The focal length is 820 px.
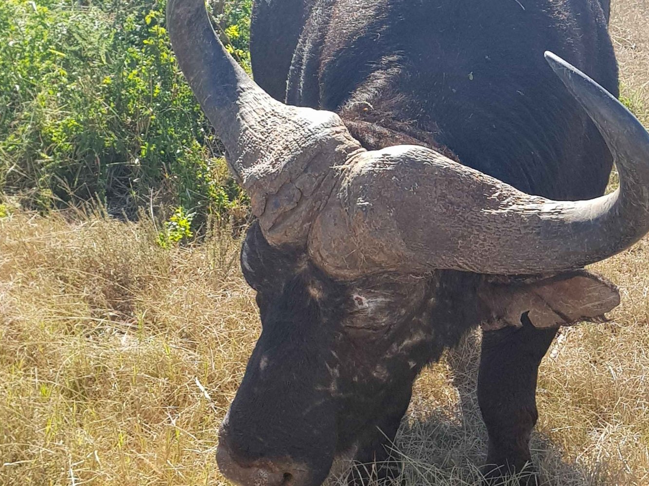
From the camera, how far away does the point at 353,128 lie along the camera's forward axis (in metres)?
2.95

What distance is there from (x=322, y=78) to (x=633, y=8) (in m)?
8.28

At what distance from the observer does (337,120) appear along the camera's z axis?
2867 mm

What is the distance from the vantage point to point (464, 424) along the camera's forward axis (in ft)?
14.2

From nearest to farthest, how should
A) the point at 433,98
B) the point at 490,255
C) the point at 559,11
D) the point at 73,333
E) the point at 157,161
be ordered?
the point at 490,255 < the point at 433,98 < the point at 559,11 < the point at 73,333 < the point at 157,161

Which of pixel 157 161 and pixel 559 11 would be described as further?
pixel 157 161

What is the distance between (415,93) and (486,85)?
32 centimetres

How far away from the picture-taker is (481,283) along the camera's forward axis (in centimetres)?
308

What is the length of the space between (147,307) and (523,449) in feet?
7.88

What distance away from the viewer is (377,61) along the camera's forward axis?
11.1ft

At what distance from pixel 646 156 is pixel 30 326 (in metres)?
3.47

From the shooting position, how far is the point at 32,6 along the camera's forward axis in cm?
758

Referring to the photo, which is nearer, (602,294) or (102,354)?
(602,294)

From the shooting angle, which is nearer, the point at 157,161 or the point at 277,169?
the point at 277,169

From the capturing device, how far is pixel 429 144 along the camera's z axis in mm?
2952

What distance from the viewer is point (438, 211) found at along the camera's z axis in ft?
8.55

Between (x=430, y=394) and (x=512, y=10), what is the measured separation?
2123mm

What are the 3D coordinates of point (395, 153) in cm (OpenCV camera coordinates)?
(23, -29, 264)

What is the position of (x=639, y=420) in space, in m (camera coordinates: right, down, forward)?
(1.60, 0.91, 4.18)

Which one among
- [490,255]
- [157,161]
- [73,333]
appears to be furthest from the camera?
[157,161]

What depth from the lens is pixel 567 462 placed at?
3990 millimetres

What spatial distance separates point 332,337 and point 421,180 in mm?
636

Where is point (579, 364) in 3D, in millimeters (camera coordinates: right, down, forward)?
(1427, 681, 4587)
